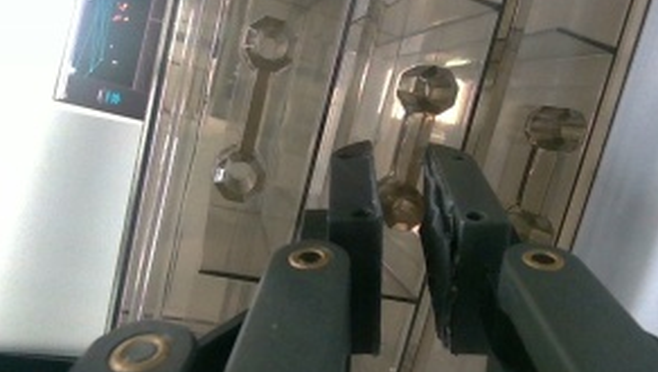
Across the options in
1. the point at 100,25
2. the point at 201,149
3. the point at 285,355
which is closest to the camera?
the point at 285,355

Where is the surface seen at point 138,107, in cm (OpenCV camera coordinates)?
(-51.5, -21.4, 138.2)

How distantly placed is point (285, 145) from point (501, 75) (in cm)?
4.7

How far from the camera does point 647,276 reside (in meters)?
0.101

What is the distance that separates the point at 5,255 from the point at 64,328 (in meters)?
0.244

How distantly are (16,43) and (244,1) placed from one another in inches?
55.92

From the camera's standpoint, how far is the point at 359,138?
0.097 m

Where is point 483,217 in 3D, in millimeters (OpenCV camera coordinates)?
(26, 5, 79)

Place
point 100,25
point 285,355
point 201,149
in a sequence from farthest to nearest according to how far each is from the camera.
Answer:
point 100,25, point 201,149, point 285,355

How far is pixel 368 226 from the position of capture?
0.264 feet

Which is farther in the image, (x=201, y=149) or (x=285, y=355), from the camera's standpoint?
(x=201, y=149)

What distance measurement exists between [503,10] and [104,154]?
55.79 inches

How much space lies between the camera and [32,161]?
1.306 metres

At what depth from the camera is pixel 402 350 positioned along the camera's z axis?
0.110m

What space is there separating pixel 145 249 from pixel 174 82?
31 millimetres

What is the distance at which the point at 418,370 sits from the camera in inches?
4.42

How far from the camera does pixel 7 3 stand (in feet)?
4.038

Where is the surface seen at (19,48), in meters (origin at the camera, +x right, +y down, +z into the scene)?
(-0.755, -0.336, 1.263)

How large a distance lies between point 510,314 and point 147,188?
2.56 inches

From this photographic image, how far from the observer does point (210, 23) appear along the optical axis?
0.087 metres

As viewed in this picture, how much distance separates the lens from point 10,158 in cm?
128.6

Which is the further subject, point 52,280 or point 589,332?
point 52,280
